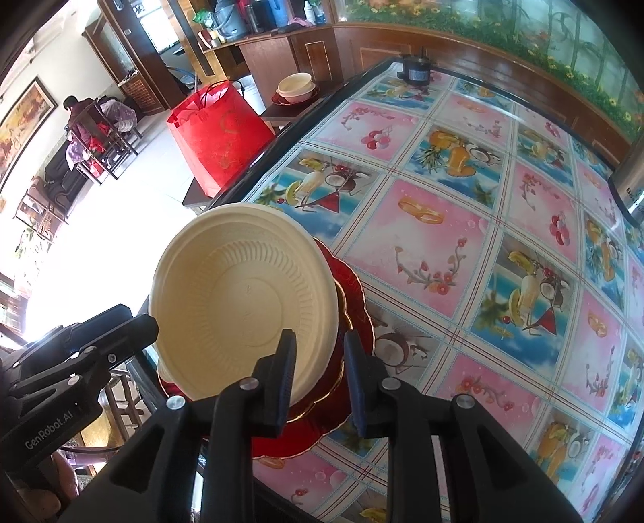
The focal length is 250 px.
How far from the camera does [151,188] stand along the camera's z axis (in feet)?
5.330

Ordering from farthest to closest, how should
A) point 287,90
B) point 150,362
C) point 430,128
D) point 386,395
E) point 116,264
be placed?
point 116,264, point 287,90, point 430,128, point 150,362, point 386,395

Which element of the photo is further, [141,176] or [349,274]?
[141,176]

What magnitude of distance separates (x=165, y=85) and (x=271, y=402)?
381.5 centimetres

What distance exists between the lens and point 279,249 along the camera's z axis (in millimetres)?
168

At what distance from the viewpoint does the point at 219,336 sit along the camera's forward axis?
0.179 meters

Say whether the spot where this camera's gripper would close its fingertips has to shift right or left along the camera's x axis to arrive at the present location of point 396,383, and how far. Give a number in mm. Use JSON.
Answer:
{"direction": "right", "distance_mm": 25}

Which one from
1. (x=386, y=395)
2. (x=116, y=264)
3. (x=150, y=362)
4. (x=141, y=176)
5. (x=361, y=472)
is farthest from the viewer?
(x=141, y=176)

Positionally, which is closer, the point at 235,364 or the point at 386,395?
the point at 386,395

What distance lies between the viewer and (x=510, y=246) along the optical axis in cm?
21.2

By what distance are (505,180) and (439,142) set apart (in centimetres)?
10.8

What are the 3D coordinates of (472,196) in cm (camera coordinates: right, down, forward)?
(18.1, -9.0, 24.4)

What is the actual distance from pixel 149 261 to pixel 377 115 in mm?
1530

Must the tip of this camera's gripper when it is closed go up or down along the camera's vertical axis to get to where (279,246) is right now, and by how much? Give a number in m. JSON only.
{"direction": "up", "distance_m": 0.054}

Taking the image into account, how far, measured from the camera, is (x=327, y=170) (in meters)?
0.297

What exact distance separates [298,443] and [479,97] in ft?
1.986

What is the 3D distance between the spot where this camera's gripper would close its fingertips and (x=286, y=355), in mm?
36

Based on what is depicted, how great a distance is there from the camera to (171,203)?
4.806 feet

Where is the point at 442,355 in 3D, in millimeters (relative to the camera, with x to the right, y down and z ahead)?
(109, 73, 192)

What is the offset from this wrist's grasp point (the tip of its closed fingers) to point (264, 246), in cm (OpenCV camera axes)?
(-4.0, -5.5, 4.4)

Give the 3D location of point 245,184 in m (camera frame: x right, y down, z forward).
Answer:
(-0.101, -0.120, 0.315)

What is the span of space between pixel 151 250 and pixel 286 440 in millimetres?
1620

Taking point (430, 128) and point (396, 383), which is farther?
point (430, 128)

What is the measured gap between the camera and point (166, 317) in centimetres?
16.4

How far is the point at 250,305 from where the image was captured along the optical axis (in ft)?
0.598

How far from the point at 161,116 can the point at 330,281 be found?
3.773 meters

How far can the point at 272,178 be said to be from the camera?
310mm
